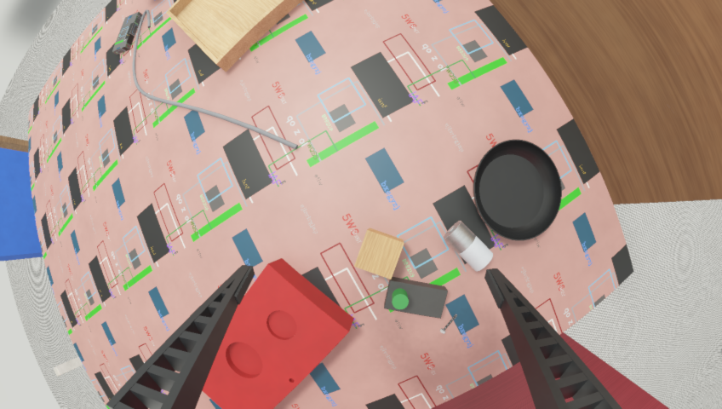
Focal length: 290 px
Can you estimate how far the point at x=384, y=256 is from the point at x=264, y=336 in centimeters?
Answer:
15
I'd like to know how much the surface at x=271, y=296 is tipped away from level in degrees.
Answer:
0
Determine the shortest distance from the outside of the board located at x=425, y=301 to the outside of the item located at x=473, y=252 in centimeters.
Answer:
3
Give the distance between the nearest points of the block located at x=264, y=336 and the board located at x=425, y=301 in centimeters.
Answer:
4
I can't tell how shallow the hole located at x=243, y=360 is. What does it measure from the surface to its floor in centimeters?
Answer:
1
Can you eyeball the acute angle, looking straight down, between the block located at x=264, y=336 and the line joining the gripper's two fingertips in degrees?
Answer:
52
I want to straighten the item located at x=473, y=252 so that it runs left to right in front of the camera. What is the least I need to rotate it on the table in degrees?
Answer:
44
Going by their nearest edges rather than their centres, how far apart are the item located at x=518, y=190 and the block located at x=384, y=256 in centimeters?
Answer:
8
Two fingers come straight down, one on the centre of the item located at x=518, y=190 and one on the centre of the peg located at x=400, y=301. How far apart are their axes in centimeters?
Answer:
17
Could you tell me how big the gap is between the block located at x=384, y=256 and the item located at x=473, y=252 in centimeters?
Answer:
4
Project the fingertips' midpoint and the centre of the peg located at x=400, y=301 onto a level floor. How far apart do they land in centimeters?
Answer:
6
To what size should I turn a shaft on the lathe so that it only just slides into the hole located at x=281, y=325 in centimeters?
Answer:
3
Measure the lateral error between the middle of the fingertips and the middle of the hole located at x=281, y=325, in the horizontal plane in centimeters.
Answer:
14
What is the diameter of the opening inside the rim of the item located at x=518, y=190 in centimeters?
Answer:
10
